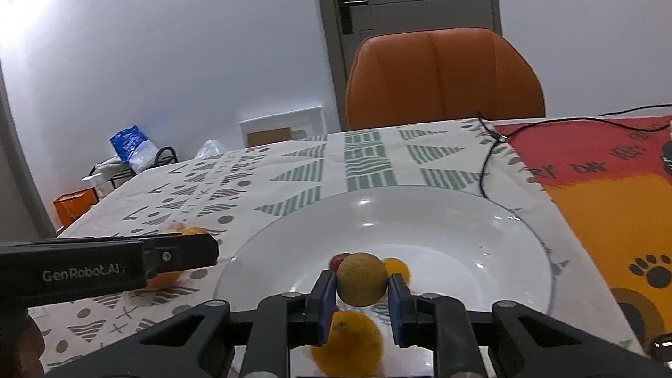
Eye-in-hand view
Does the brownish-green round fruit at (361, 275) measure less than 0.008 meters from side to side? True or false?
False
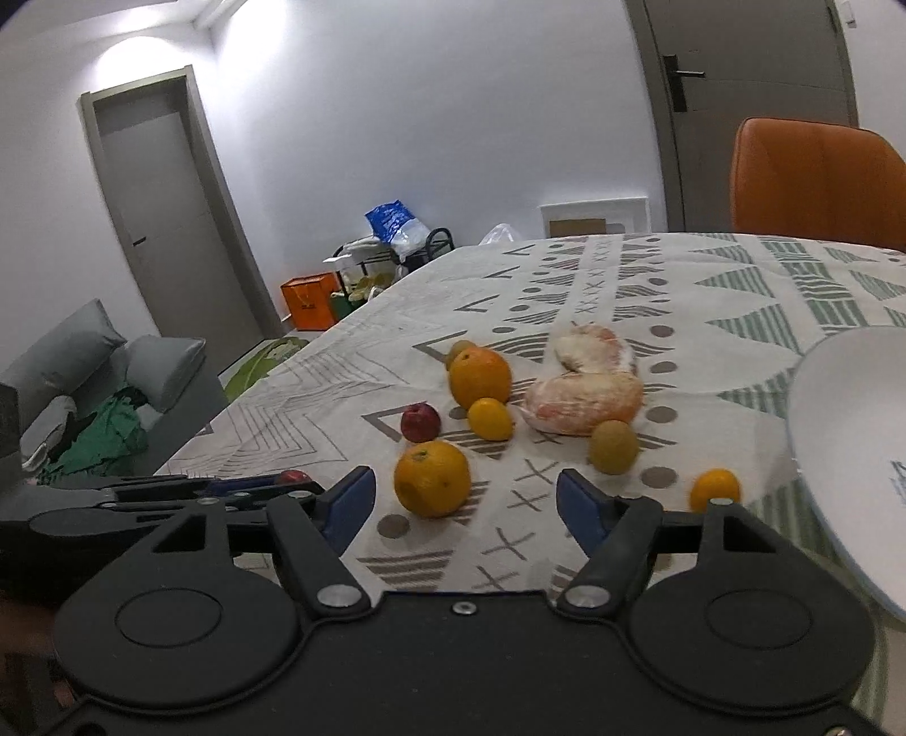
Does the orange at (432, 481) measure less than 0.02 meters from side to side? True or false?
False
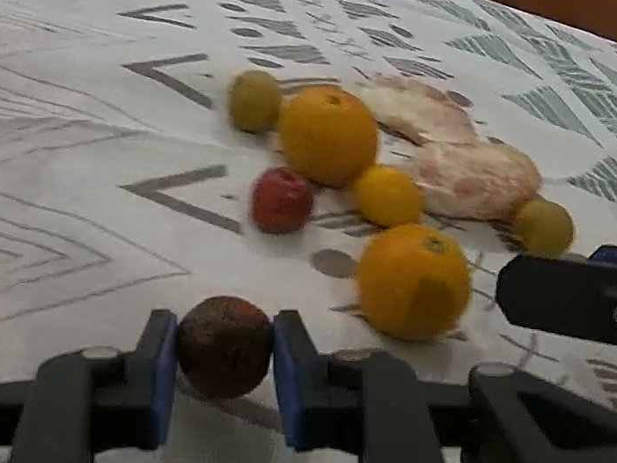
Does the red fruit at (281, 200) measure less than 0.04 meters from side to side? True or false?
True
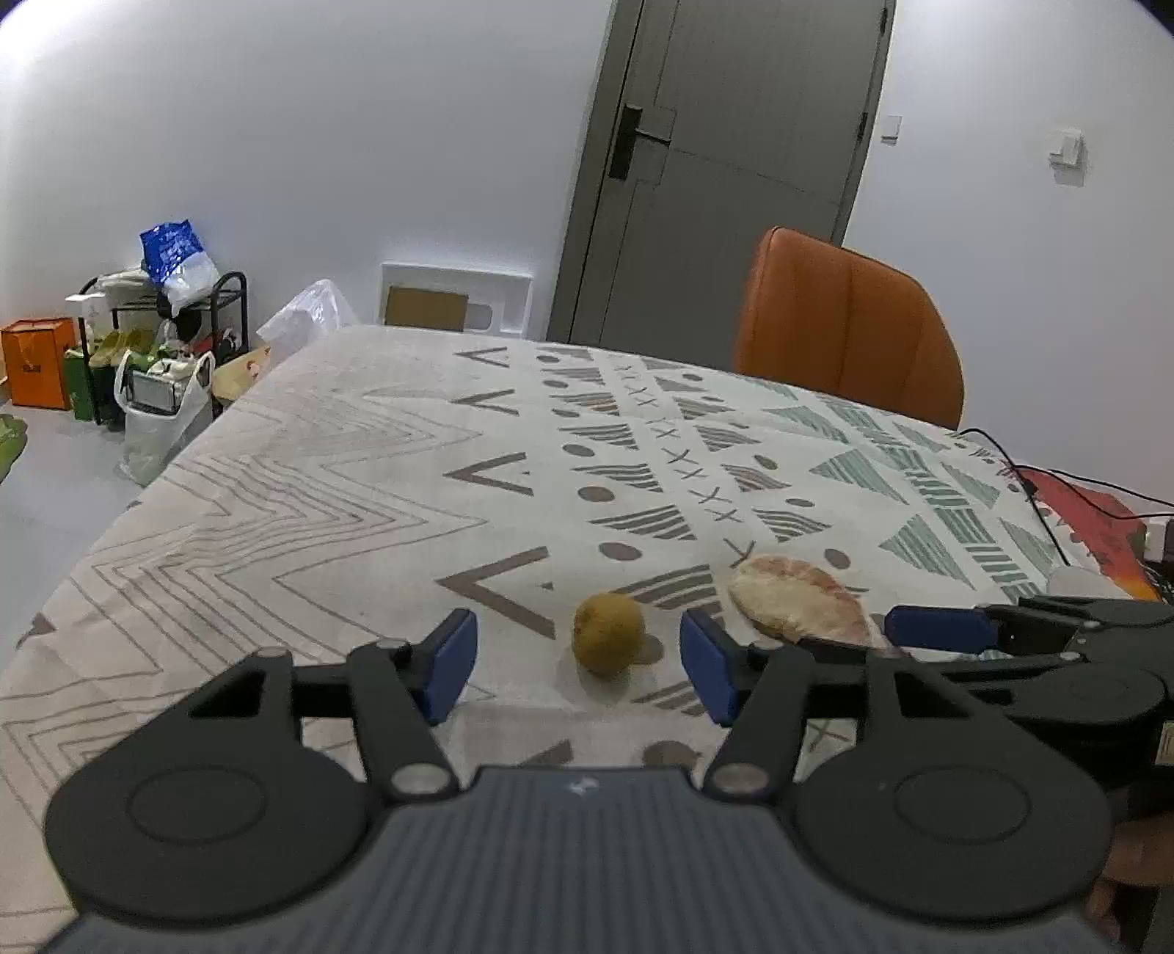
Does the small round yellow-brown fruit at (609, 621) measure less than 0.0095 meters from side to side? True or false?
False
